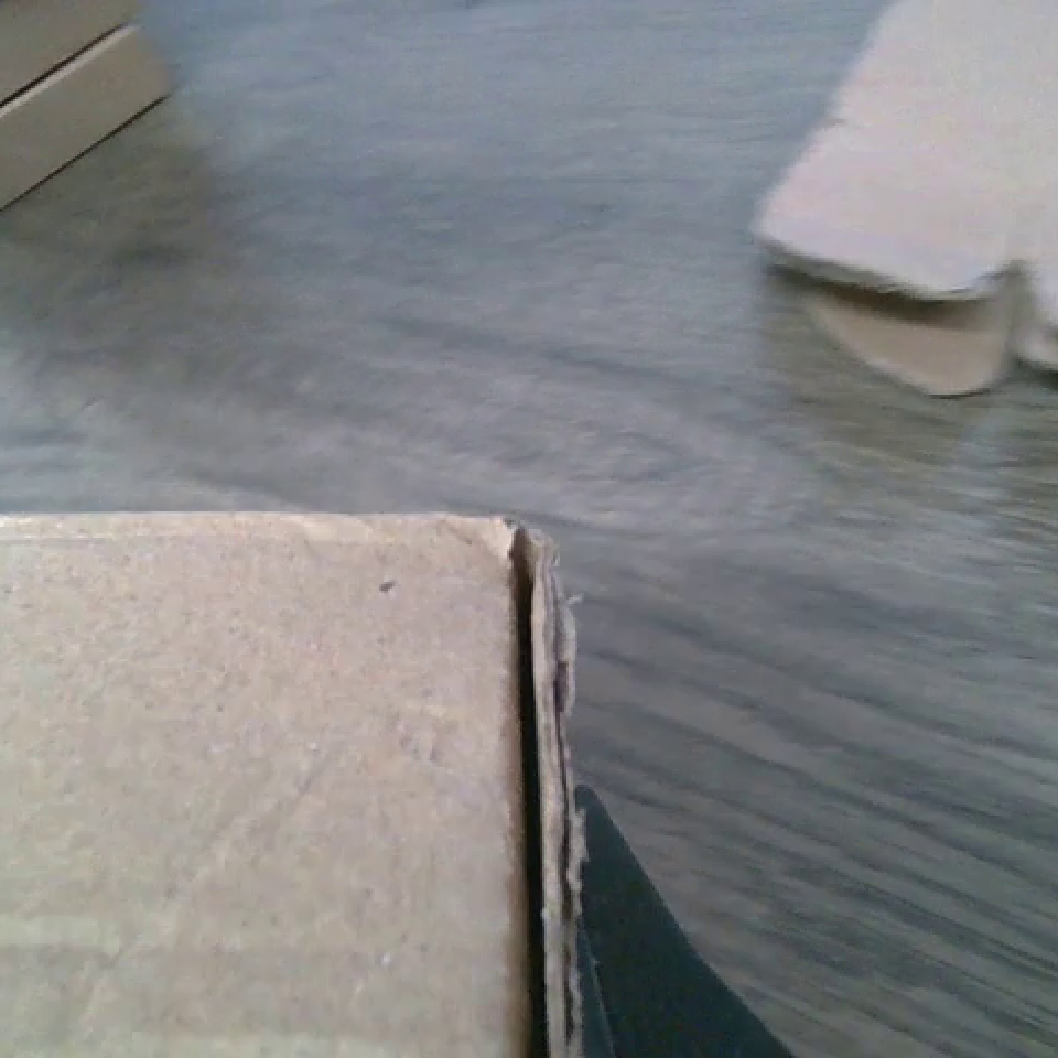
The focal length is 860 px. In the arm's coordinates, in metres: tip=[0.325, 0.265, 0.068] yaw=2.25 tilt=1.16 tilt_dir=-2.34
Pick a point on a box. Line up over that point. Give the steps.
Box: at (170, 783)
Where the gripper would land: (517, 839)
Error right in the picture ≈ -0.013 m
Error up in the picture ≈ -0.010 m, after correcting for the viewing angle (in raw pixels, the point is above the landing spot)
Picture right, in the arm's axes = (cos(yaw), sin(yaw)) = (cos(2.25), sin(2.25)) = (-0.628, 0.778)
Picture up, in the arm's axes = (-sin(yaw), cos(yaw)) = (-0.778, -0.628)
Move = error right · picture right + error up · picture up = -0.013 · (-0.628, 0.778) + (-0.010) · (-0.778, -0.628) = (0.016, -0.004) m
New position = tip + move = (0.325, 0.265) + (0.016, -0.004) = (0.341, 0.261) m
Distance to move = √(0.016² + (-0.004)²) = 0.016 m
Lined up to begin with (within 0.02 m)? 0.016 < 0.02, so yes
